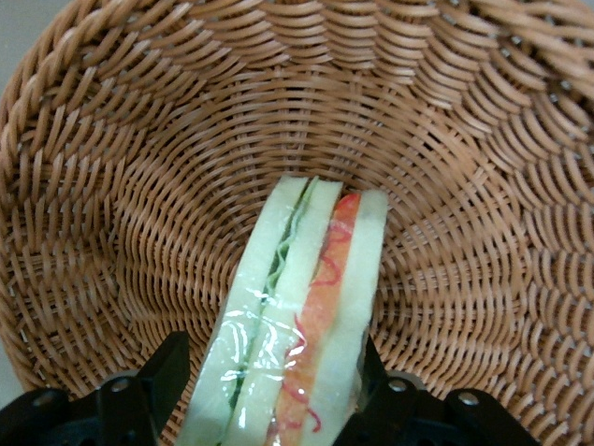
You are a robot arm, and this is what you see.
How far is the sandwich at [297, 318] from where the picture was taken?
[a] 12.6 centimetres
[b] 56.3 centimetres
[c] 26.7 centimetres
[a] 12.6 centimetres
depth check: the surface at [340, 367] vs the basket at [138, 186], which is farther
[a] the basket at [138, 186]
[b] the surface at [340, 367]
[a] the basket at [138, 186]
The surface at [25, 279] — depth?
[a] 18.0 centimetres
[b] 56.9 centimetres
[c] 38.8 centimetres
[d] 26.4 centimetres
[a] 18.0 centimetres
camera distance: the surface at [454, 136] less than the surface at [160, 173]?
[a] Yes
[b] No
[a] Yes
